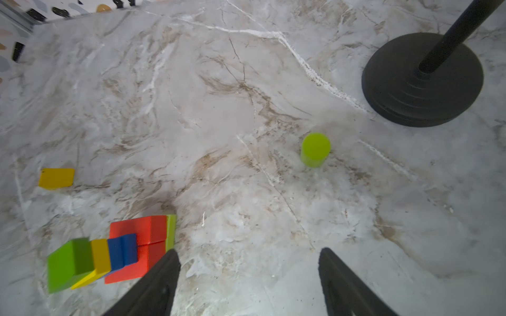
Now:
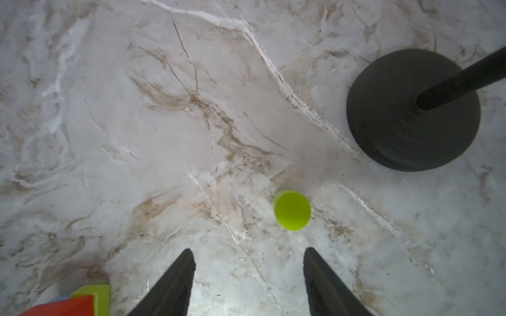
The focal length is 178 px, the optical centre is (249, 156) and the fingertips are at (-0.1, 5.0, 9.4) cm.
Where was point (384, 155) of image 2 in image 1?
[396, 112]
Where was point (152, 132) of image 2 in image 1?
[212, 109]
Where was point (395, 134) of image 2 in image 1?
[404, 94]
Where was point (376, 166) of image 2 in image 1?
[390, 124]
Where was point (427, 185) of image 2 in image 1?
[439, 137]
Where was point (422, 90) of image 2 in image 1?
[423, 58]
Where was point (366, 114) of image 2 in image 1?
[378, 83]
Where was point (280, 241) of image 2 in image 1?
[307, 184]
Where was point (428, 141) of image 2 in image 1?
[435, 97]
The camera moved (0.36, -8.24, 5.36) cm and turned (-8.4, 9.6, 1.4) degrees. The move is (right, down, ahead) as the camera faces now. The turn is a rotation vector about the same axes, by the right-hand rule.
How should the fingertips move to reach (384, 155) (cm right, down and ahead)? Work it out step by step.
Same point in image 1: (396, 112)
Lens distortion: small
Without the rotation = (396, 112) rotated by (8.4, -9.6, -1.4) degrees = (356, 87)
Disparity in y = 87 − 155 = -68 px
Pixels from centre = 87 − 156 = -69 px
Depth = (focal length × move down − pixels from centre × move ahead) ÷ disparity = (178 × (-8.24) − (-69) × 5.36) ÷ (-68) = (-1466.72 − (-369.84)) ÷ (-68) = -1096.88 ÷ (-68) = 16.1 cm
Right of the camera = (x − centre x) × depth ÷ focal length = (384 − 249) × 16.1 ÷ 178 = 12.2 cm
Down from the camera = (y − centre y) × depth ÷ focal length = (155 − 156) × 16.1 ÷ 178 = -0.1 cm
From the fingertips = (right, down, depth) − fingertips = (12.2, -0.1, 16.1) − (-0.1, 5.0, 9.4) = (12.3, -5.1, 6.7) cm
Between the fingers? no
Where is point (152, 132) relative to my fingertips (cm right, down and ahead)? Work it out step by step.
Same point in image 1: (212, 109)
Lens distortion: small
Without the rotation = (212, 109) rotated by (8.4, -9.6, -1.4) degrees = (175, 78)
Disparity in y = 78 − 132 = -54 px
Pixels from centre = 78 − 156 = -78 px
Depth = (focal length × move down − pixels from centre × move ahead) ÷ disparity = (178 × (-8.24) − (-78) × 5.36) ÷ (-54) = (-1466.72 − (-418.08)) ÷ (-54) = -1048.64 ÷ (-54) = 19.4 cm
Right of the camera = (x − centre x) × depth ÷ focal length = (152 − 249) × 19.4 ÷ 178 = -10.6 cm
Down from the camera = (y − centre y) × depth ÷ focal length = (132 − 156) × 19.4 ÷ 178 = -2.6 cm
From the fingertips = (right, down, depth) − fingertips = (-10.6, -2.6, 19.4) − (-0.1, 5.0, 9.4) = (-10.5, -7.6, 10.0) cm
Between the fingers? no
